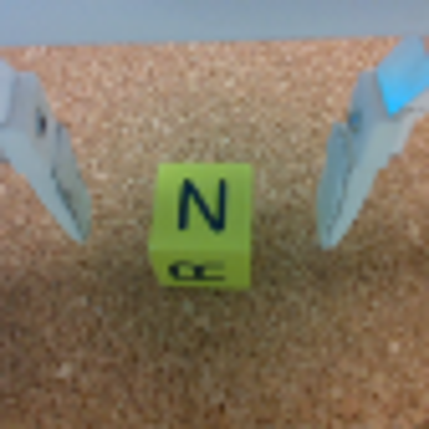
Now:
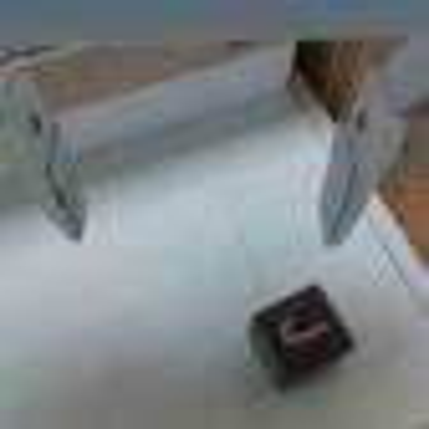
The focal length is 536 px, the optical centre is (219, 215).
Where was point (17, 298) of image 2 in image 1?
out of view
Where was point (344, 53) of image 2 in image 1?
out of view
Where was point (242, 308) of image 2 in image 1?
out of view
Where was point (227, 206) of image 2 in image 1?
out of view
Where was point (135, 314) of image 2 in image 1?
out of view
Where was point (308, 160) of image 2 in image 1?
out of view
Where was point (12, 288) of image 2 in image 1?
out of view
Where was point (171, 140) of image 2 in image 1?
out of view
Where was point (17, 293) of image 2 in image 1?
out of view
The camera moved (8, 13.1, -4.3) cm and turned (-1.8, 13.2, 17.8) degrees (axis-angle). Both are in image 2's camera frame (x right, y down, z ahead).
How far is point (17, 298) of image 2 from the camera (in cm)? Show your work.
In image 1: out of view, so can't triangulate
Depth ≈ 28.9 cm
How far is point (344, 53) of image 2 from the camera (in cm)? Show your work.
In image 1: out of view, so can't triangulate
Depth ≈ 32.7 cm
